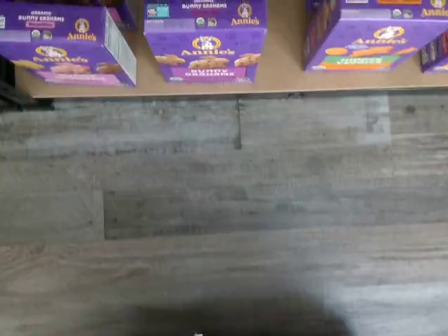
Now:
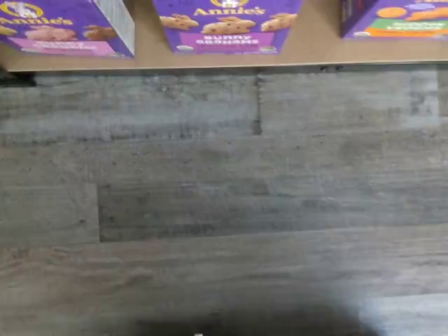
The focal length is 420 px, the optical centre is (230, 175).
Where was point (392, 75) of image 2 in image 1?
[350, 100]
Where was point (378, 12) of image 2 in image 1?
[326, 51]
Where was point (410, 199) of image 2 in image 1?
[367, 204]
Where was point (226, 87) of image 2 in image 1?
[212, 111]
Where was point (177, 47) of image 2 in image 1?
[170, 78]
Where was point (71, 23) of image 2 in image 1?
[87, 61]
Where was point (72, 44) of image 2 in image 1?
[86, 76]
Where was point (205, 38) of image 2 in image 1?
[192, 72]
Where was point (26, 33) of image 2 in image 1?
[51, 68]
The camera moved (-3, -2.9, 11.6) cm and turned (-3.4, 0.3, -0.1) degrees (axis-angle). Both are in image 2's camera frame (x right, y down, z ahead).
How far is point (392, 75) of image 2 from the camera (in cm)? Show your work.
Same point in image 1: (350, 100)
Lens distortion: small
Without the rotation = (350, 100) rotated by (3.4, -0.3, 0.1) degrees = (349, 74)
Shift in x = 349 - 392 = -43 px
Pixels from centre = 349 - 230 = 119 px
Depth = (focal length * move right - pixels from centre * move ahead) / shift = (420 * (-3) - 119 * 11.6) / (-43) = (-1260 - 1380.4) / (-43) = -2640.4 / (-43) = 61.4 cm
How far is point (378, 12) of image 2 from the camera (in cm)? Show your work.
Same point in image 1: (326, 51)
Lens distortion: small
Without the rotation = (326, 51) rotated by (3.4, -0.3, 0.1) degrees = (326, 24)
Shift in x = 326 - 378 = -52 px
Pixels from centre = 326 - 230 = 96 px
Depth = (focal length * move right - pixels from centre * move ahead) / shift = (420 * (-3) - 96 * 11.6) / (-52) = (-1260 - 1113.6) / (-52) = -2373.6 / (-52) = 45.6 cm
